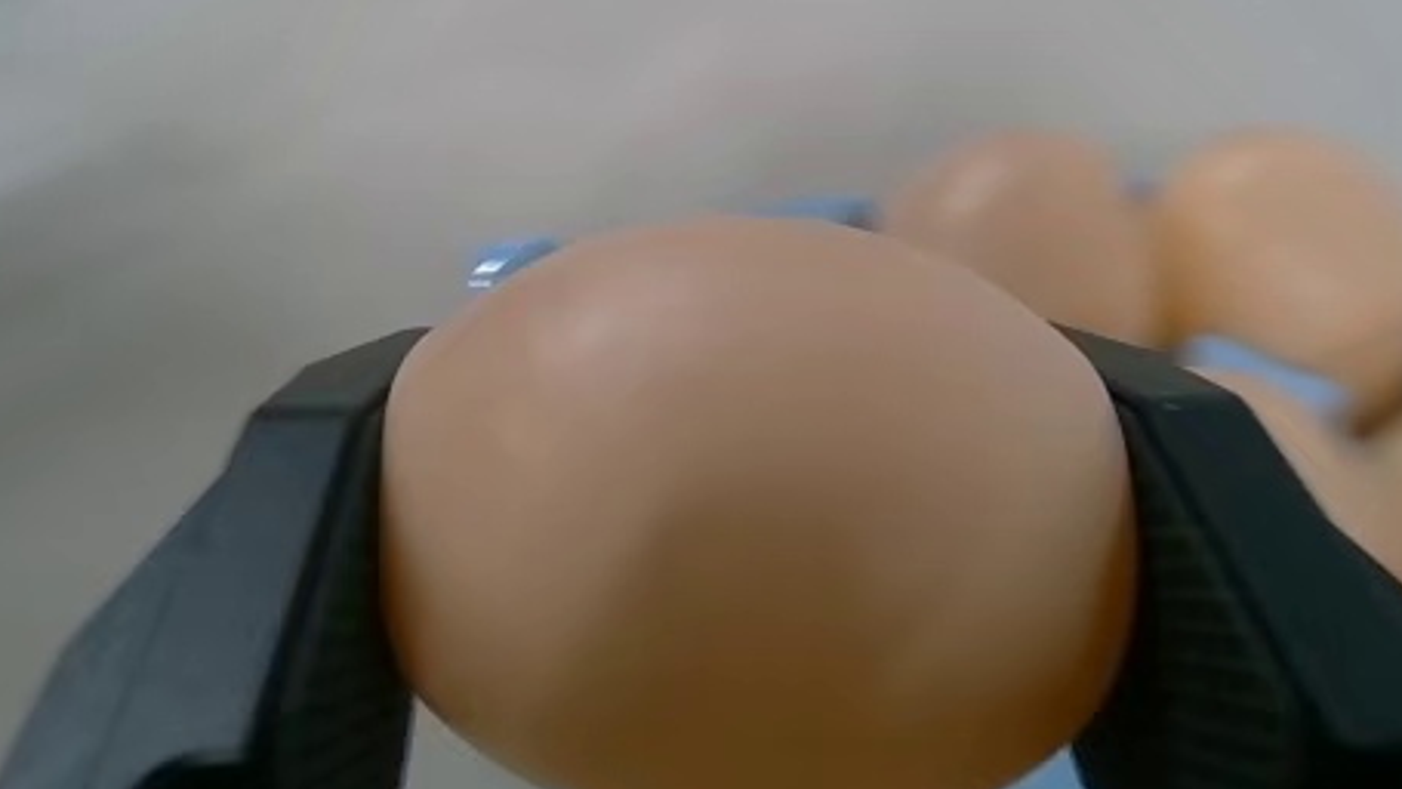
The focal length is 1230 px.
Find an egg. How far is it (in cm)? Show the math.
Position in the image: (759, 500)
Endpoints: (383, 531), (1132, 531)
Apparent size = 1132 − 383 = 749 px
Real size ≈ 4.4 cm
Distance from the camera = focal length × real size / apparent size = 1230 × 4.4 / 749 = 7.2 cm
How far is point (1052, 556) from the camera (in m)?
0.068
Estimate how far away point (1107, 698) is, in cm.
7.6
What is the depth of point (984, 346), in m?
0.074
